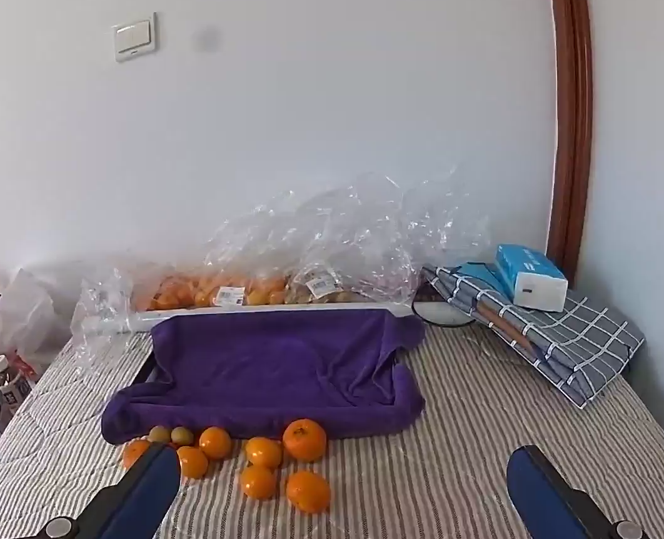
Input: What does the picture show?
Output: Two gripper fingers reach over a striped cover with loose orange fruits, a purple towel, bagged fruit, a folded checked cloth and a blue and white packet by a pale wall.
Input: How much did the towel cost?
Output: I can't tell the towel's price from a photo.
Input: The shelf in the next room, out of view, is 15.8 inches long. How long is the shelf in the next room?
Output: 15.8 inches
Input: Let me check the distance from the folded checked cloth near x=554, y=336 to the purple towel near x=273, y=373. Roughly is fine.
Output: 372 millimetres.
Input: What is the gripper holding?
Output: The gripper isn't holding anything.
